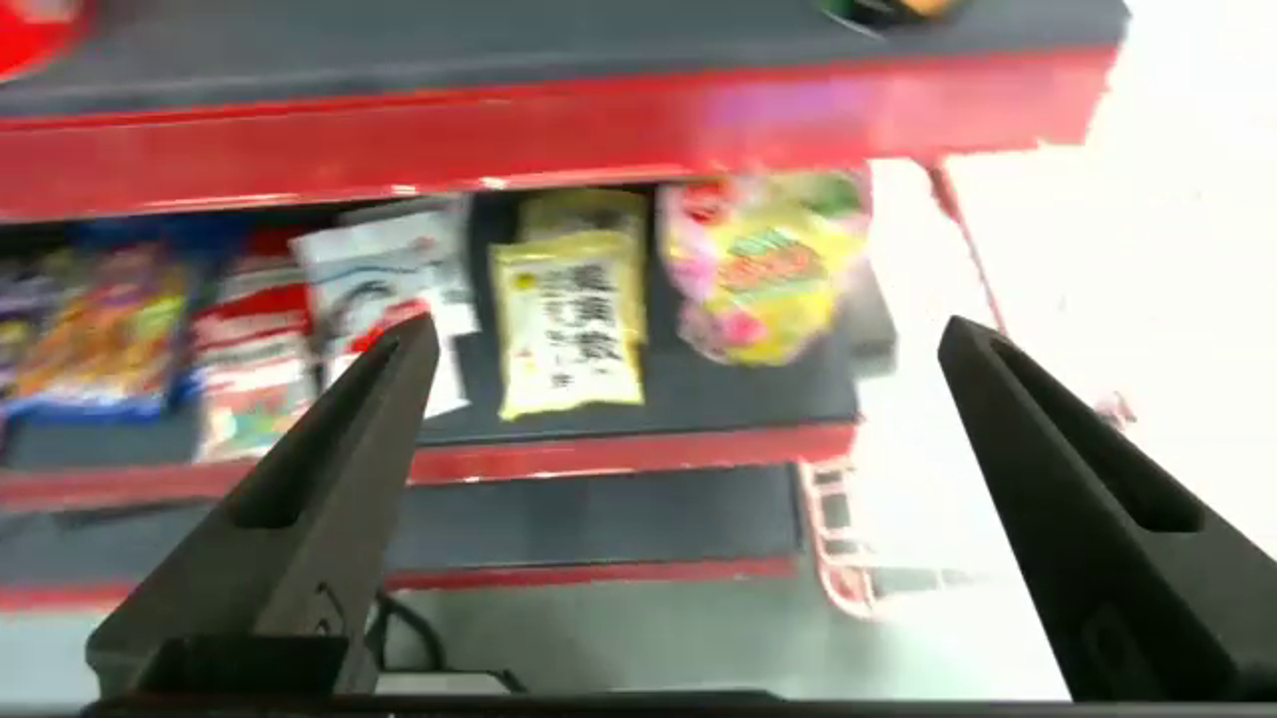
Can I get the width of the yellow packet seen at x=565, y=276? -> Just about 5.0 inches.
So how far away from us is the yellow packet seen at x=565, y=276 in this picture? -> 26.1 inches.
